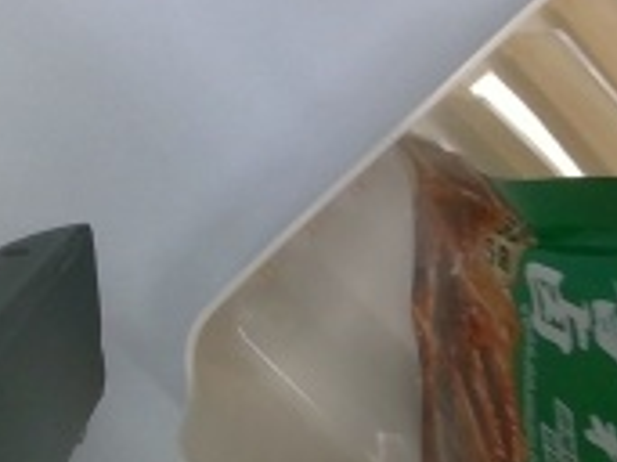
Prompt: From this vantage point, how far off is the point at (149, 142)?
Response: Roughly 30.1 cm.

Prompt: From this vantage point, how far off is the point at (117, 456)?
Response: Roughly 32.7 cm.

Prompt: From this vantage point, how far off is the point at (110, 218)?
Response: Roughly 30.7 cm.

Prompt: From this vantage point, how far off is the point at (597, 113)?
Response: Roughly 28.0 cm.

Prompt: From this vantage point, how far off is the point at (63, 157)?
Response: Roughly 30.2 cm.

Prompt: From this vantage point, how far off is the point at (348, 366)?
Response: Roughly 31.5 cm.

